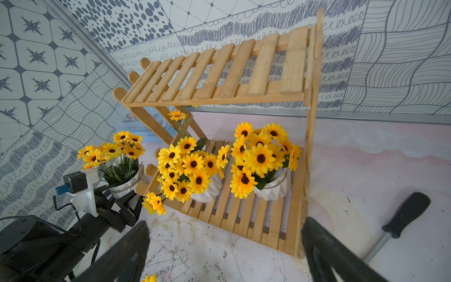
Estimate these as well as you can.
If the gripper and the silver shaft were listed in the camera's left-to-right order, would the silver shaft come last? Answer: yes
Does a rightward nudge carry the silver shaft away from the centre or toward the centre of the image? Answer: away from the centre
